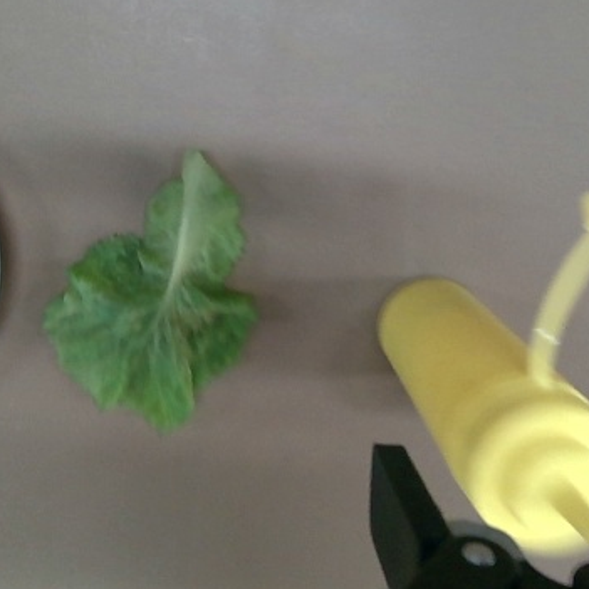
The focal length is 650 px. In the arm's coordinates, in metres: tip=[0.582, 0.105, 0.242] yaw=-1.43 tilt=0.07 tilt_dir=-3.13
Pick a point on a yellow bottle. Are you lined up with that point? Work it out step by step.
Yellow bottle: at (536, 457)
Going straight down, the gripper lands at: (210, 256)
Gap right in the picture ≈ 0.121 m
Gap up in the picture ≈ -0.037 m
Picture right, in the arm's axes = (cos(yaw), sin(yaw)) = (cos(-1.43), sin(-1.43)) = (0.140, -0.990)
Picture up, in the arm's axes = (-sin(yaw), cos(yaw)) = (0.990, 0.140)
Move = gap right × picture right + gap up × picture up = 0.121 × (0.140, -0.990) + (-0.037) × (0.990, 0.140) = (-0.020, -0.125) m
Goal = tip + move = (0.582, 0.105) + (-0.020, -0.125) = (0.562, -0.020) m
Length of the move = √((-0.020)² + (-0.125)²) = 0.127 m
Lined up (within 0.02 m)? 0.127 ≥ 0.02, so no
